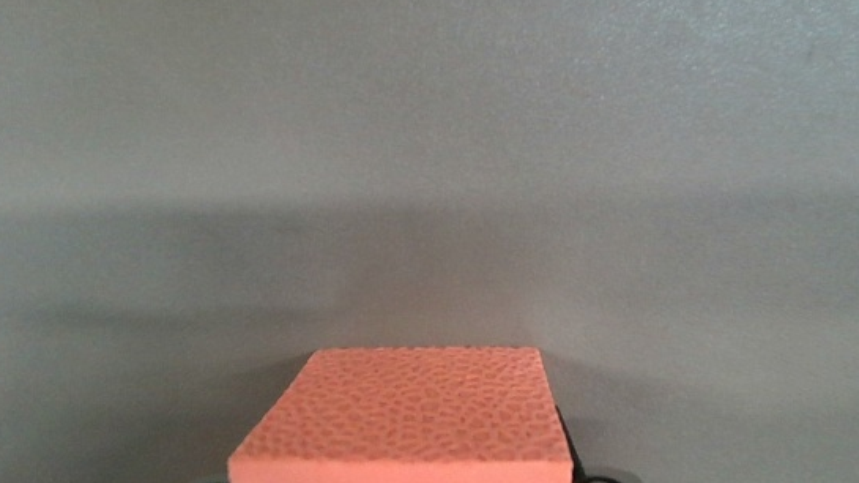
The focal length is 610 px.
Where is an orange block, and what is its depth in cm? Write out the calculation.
Pixel: (404, 464)
Edge pixels: (229, 467), (571, 467)
Span in the image = 571 - 229 = 342 px
Actual span ~ 5.7 cm
Distance from the camera = focal length * actual span / span in the image = 610 * 5.7 / 342 = 10.2 cm
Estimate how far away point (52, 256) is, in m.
0.16
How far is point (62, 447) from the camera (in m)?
0.17
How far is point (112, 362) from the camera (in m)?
0.17
